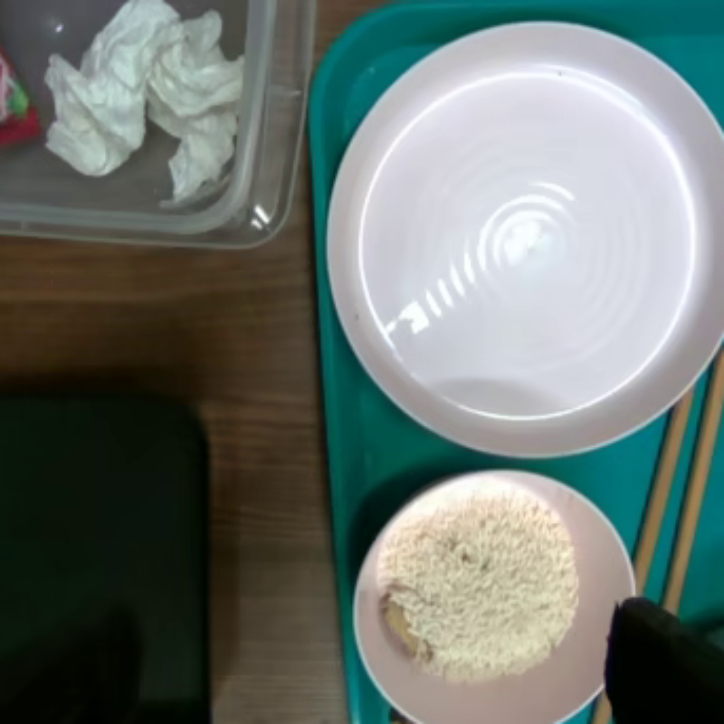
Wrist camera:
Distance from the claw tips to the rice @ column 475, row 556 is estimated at 9 in.
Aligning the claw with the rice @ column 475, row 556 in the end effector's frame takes 2 in right and 5 in down.
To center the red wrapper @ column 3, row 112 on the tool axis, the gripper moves 6 in left and 2 in up.
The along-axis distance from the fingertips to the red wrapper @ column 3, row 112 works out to 9 in.
